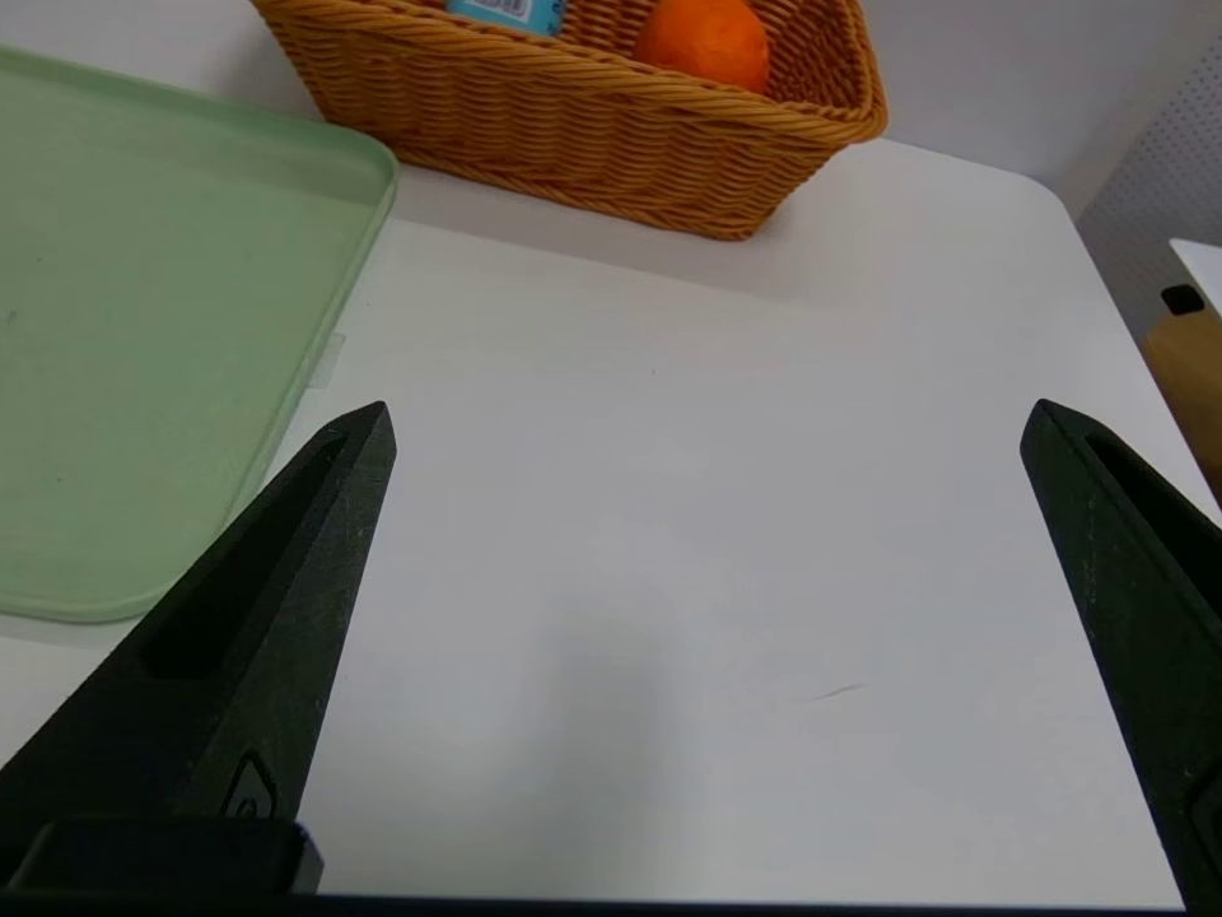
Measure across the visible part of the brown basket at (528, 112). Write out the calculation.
Real size ≈ 26.2 cm
Opposite edges: (329, 119), (885, 119)
Apparent size = 885 - 329 = 556 px
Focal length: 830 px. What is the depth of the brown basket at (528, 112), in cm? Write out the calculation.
Depth = focal length * real size / apparent size = 830 * 26.2 / 556 = 39.1 cm
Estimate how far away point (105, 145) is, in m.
0.37
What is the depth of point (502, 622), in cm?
26.4
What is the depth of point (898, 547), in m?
0.32
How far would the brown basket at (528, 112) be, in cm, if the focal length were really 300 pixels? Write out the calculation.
Depth = focal length * real size / apparent size = 300 * 26.2 / 556 = 14.1 cm
